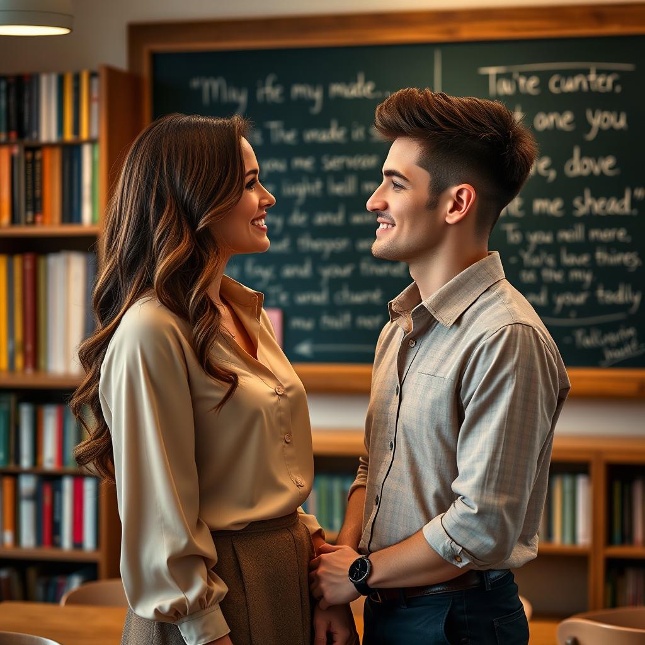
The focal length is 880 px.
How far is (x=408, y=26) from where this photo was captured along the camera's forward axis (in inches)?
128

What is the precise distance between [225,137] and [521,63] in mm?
1969

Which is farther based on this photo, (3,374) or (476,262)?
(3,374)

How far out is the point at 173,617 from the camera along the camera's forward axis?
1.39 m

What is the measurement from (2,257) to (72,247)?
0.29 metres

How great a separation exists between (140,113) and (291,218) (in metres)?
0.72

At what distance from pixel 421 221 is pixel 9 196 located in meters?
2.26

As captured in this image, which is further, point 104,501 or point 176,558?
point 104,501

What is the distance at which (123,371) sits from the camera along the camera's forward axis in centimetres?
138

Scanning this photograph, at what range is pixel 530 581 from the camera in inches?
131

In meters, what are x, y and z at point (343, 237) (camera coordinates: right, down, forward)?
(0.08, -0.33, 3.39)

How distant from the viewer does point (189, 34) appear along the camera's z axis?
340 cm

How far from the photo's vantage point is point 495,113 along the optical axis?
1539 millimetres

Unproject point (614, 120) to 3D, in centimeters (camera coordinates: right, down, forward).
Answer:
(106, -73, 318)

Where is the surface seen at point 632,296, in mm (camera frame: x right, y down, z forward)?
(1137, -96, 3227)

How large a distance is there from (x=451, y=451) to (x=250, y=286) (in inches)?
82.5

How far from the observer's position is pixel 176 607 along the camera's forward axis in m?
1.37

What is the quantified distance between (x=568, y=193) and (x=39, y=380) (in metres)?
2.07

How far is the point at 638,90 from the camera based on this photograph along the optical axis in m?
3.16

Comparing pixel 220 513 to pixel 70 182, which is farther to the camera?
pixel 70 182

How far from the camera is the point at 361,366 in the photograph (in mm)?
3393
